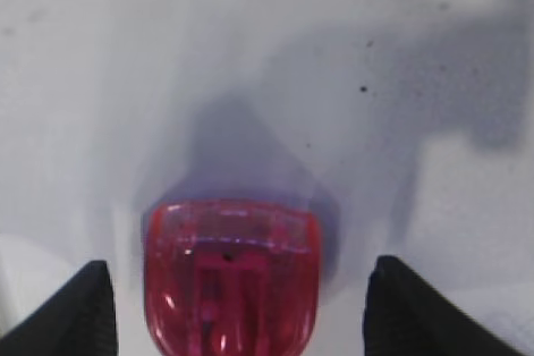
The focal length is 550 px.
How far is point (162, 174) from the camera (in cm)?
12.5
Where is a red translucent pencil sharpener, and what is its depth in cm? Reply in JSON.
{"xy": [232, 269], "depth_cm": 11.5}
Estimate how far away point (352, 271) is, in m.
0.13
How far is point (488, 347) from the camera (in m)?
0.08
